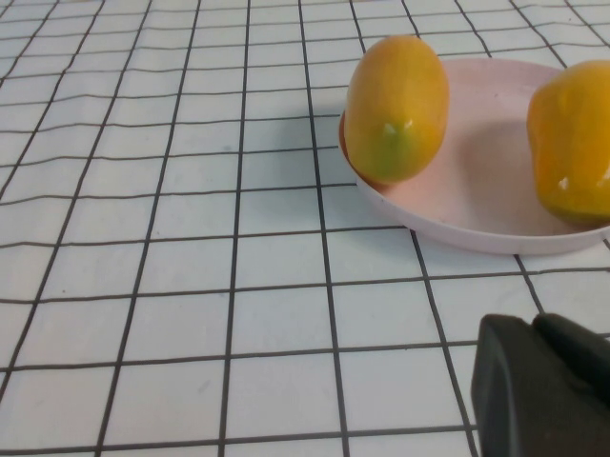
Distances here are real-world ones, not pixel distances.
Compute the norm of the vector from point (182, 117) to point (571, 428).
378 mm
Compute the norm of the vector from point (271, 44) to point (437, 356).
333 mm
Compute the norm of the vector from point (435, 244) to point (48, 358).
196 mm
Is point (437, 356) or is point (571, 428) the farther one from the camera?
point (437, 356)
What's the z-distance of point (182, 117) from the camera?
413 mm
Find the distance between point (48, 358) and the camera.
266 mm
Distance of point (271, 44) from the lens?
491 mm
